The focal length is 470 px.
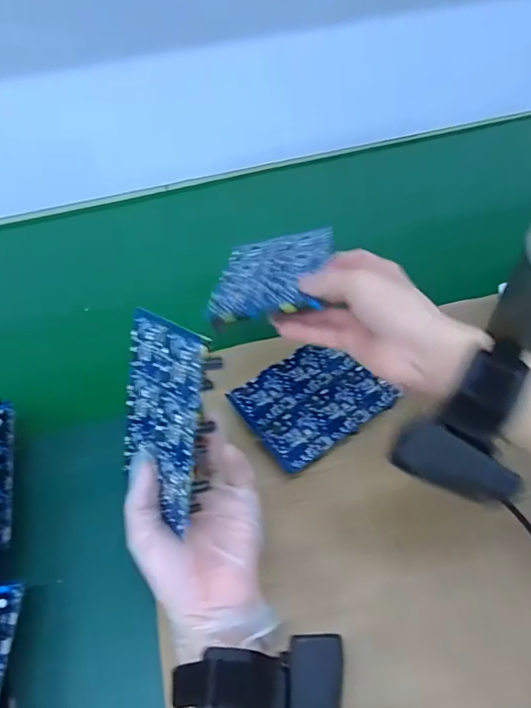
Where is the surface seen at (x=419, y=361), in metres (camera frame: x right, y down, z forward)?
(0.093, 0.004, 0.283)

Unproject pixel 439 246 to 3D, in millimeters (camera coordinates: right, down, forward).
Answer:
(390, -241, 1047)

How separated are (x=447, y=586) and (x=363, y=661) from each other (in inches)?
3.05

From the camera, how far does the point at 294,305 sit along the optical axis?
0.349 metres

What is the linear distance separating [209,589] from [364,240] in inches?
39.86

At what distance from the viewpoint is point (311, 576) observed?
0.347m

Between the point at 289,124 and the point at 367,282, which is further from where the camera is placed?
the point at 289,124

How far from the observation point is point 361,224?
1150 millimetres

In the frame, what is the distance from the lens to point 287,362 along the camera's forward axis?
1.442ft

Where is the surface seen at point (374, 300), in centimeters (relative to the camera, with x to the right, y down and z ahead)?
(6.8, -3.3, 28.9)

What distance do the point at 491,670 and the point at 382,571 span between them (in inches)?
3.34

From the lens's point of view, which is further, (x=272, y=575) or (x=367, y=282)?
(x=272, y=575)

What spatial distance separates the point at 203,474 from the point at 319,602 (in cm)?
12.7

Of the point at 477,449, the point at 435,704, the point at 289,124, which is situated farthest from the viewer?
the point at 289,124

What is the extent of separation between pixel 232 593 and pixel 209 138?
118.2cm

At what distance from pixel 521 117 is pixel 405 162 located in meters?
0.238

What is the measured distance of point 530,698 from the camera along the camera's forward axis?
0.284m

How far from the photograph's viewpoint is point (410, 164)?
102.0 centimetres

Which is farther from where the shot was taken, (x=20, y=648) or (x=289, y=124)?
(x=289, y=124)

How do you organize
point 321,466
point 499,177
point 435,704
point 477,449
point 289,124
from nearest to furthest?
point 477,449 < point 435,704 < point 321,466 < point 499,177 < point 289,124

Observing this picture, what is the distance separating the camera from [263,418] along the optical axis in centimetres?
40.4

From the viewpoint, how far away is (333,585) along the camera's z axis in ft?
1.130

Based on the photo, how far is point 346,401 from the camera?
0.410m
